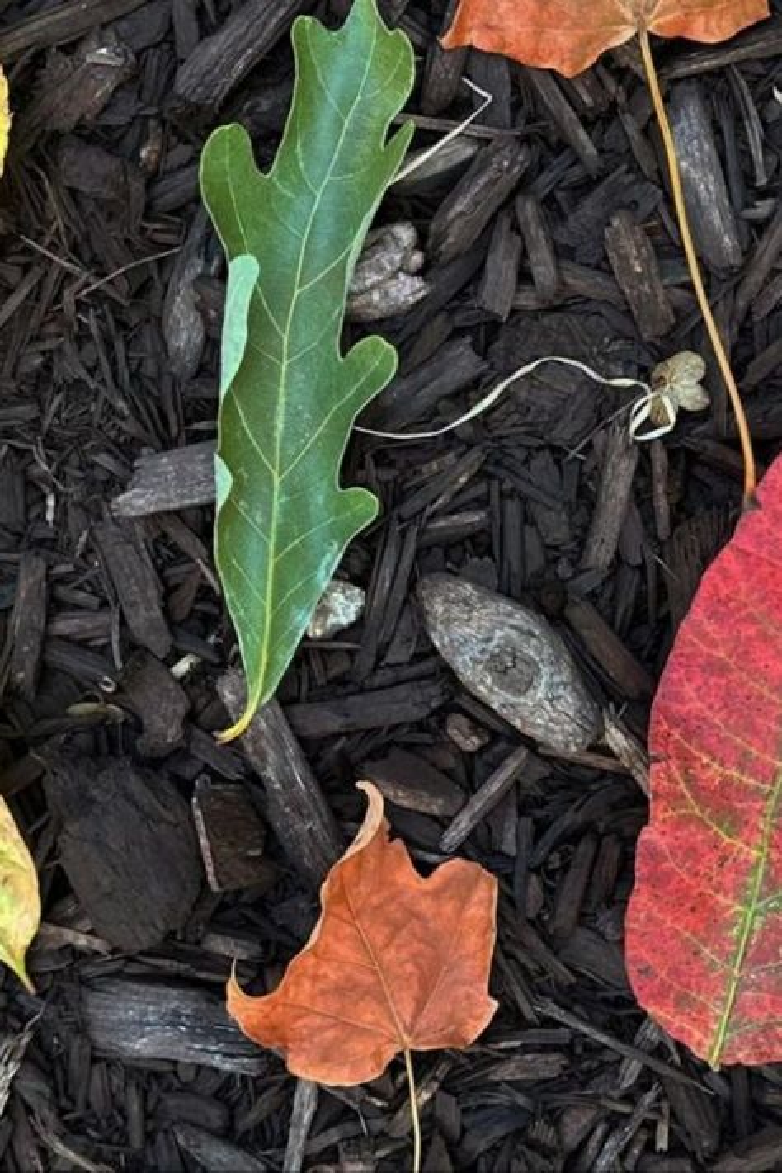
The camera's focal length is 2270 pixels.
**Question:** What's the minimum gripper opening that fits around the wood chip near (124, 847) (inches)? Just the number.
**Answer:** 1.0

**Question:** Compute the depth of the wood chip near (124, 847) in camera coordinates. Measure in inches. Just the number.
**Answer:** 17.6

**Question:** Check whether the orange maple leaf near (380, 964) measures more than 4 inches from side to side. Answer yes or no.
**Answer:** No.

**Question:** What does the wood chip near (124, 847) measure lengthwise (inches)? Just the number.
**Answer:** 1.7

